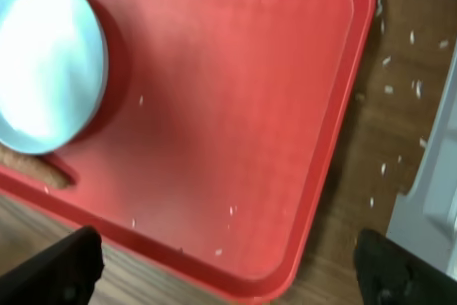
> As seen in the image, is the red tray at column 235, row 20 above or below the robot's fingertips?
The red tray at column 235, row 20 appears above the robot's fingertips in the image.
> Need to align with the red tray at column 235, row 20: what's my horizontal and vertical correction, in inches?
Shift it 0.2 inches right and 1.4 inches up.
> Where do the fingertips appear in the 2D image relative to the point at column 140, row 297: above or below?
The fingertips appear above the point at column 140, row 297 in the 2D image.
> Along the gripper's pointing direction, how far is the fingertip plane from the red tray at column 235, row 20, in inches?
Approx. 8.8 inches.
